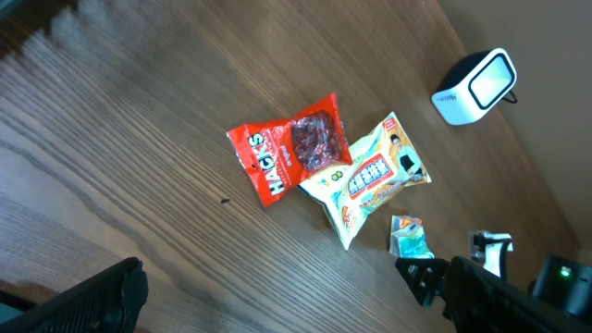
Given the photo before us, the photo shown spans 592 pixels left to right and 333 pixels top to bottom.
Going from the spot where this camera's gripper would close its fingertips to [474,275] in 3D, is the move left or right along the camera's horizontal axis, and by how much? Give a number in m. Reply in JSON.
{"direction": "right", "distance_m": 0.049}

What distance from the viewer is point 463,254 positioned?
0.657 meters

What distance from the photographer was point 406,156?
0.493 metres

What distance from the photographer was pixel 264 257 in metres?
0.445

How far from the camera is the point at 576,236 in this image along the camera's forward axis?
2.905 feet

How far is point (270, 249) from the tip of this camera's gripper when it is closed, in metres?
0.366

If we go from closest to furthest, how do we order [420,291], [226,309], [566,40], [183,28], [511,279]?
[183,28] < [420,291] < [226,309] < [566,40] < [511,279]

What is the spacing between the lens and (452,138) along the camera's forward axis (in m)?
0.606

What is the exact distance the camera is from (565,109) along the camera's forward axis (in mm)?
593

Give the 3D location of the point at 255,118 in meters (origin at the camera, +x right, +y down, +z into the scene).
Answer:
(-0.057, -0.068, 0.420)

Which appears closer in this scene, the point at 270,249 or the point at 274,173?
the point at 274,173

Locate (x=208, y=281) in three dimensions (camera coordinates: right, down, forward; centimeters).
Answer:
(-12.1, 15.7, 41.2)

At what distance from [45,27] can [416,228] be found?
1.908 feet

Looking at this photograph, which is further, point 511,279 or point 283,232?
point 511,279

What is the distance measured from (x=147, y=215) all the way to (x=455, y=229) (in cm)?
59.2

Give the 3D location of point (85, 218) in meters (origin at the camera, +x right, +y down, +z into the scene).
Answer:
(-0.243, 0.059, 0.342)

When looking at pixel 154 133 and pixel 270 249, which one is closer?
pixel 154 133

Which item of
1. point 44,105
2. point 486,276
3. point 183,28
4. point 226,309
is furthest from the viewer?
point 226,309

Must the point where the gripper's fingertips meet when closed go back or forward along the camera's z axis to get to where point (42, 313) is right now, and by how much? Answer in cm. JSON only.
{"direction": "back", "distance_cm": 3.4}

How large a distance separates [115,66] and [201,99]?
3.95 inches

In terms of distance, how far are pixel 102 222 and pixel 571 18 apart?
28.90 inches

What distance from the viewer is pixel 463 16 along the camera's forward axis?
1.853 ft

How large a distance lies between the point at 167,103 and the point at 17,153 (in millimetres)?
159

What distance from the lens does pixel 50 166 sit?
32.3 cm

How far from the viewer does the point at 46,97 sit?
316mm

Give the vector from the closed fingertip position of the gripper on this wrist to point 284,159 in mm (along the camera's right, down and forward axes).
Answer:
(-16, -44, 316)

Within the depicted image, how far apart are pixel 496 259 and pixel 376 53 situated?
357mm
